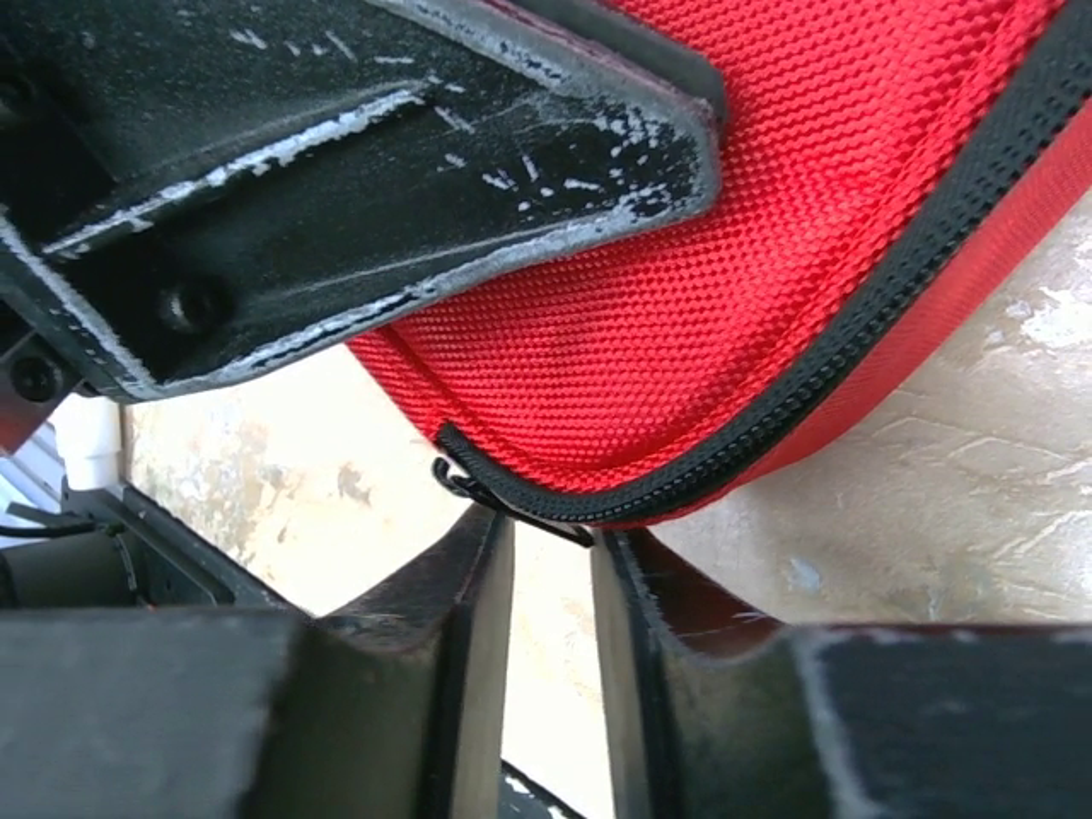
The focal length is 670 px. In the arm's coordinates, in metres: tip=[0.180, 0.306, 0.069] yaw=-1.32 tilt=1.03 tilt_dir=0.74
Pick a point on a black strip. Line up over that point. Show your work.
Black strip: at (1048, 89)
Going straight down, the gripper lands at: (670, 480)
Gap right in the image ≈ 0.091 m
Gap up in the image ≈ 0.051 m
Image right, in the arm's axes = (cos(yaw), sin(yaw)) = (cos(-1.32), sin(-1.32)) = (0.248, -0.969)
Image up, in the arm's axes = (-sin(yaw), cos(yaw)) = (0.969, 0.248)
Move = gap right · image right + gap up · image up = 0.091 · (0.248, -0.969) + 0.051 · (0.969, 0.248) = (0.072, -0.076) m
Goal = tip + move = (0.180, 0.306) + (0.072, -0.076) = (0.252, 0.230) m
Length of the move = √(0.072² + (-0.076)²) = 0.105 m
Lined up to begin with (within 0.02 m)? 0.105 ≥ 0.02, so no
